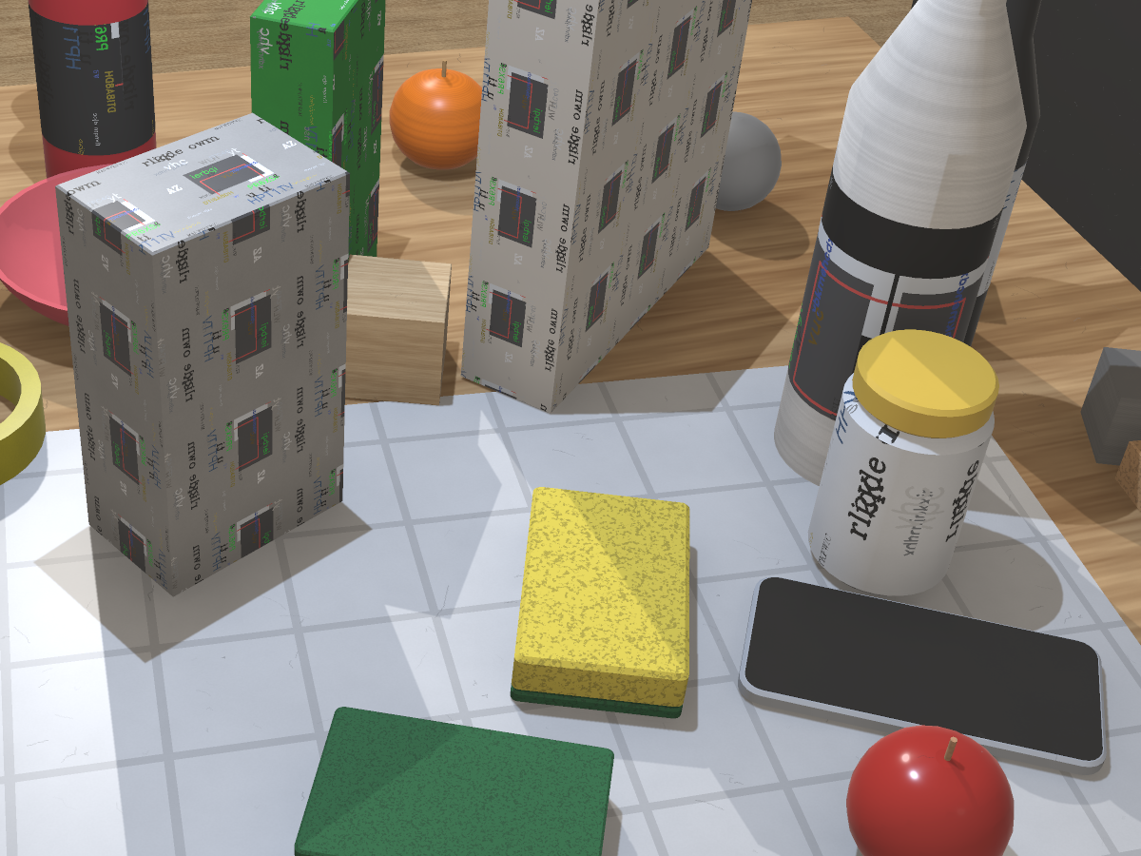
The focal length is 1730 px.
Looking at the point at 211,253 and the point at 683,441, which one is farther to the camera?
the point at 683,441

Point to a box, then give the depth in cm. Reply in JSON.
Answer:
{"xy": [208, 344], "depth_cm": 66.4}

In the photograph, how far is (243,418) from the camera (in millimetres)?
702

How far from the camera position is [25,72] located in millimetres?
2595

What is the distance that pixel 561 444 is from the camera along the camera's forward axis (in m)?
0.830

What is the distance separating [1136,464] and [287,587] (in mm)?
408

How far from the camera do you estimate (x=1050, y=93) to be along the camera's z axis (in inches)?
44.80

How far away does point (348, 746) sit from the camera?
64.0 cm

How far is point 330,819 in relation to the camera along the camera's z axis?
61.3cm

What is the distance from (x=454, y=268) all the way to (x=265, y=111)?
7.21 inches

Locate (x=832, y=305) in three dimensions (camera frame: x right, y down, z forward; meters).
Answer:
(0.117, -0.054, 0.772)

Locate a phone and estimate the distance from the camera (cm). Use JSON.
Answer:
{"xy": [924, 673], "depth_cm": 72.3}

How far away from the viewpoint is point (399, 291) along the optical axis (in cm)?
82.9

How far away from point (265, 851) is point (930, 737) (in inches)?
9.69

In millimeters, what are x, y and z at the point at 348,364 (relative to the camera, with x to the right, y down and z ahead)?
(-106, -30, 829)

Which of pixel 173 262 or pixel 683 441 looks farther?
pixel 683 441

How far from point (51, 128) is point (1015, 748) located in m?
0.580

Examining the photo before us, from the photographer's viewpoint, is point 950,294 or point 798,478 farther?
point 798,478

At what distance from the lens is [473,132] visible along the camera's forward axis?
3.254 ft
